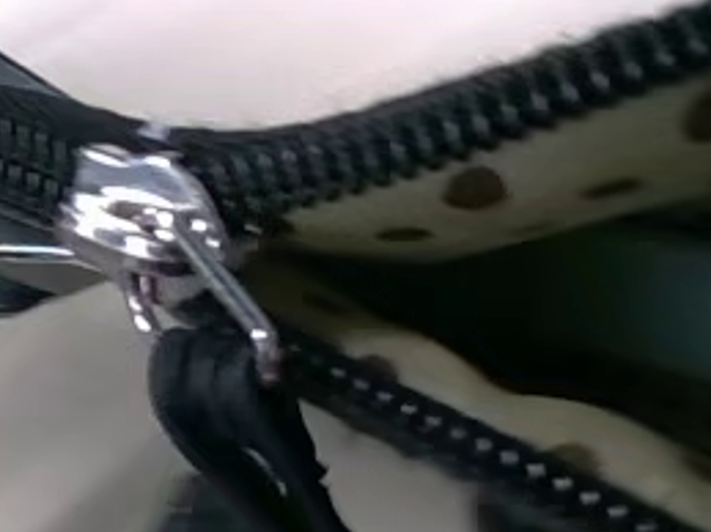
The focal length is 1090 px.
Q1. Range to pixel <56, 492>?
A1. Maybe 184 mm.

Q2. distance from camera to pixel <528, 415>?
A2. Looks like 68 mm.

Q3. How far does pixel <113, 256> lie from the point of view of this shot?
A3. That's 73 mm.

